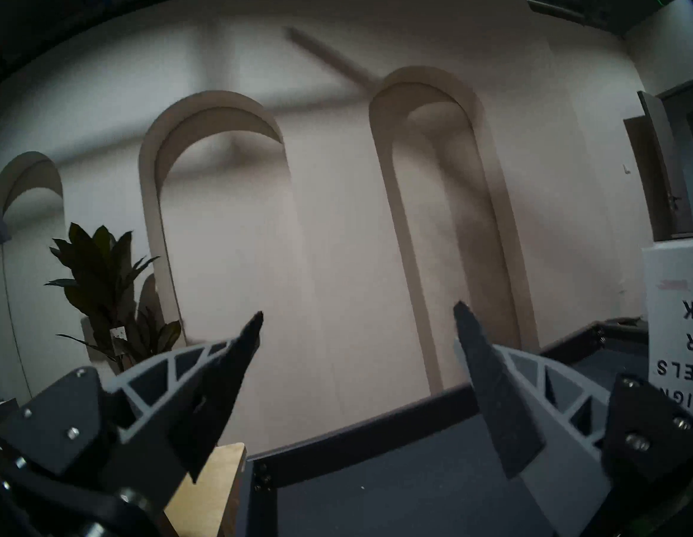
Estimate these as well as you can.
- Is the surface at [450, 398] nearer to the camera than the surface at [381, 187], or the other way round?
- the surface at [450, 398]
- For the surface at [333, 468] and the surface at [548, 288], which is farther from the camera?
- the surface at [548, 288]
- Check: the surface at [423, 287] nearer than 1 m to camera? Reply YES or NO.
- NO
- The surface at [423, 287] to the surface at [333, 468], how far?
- about 1.52 m
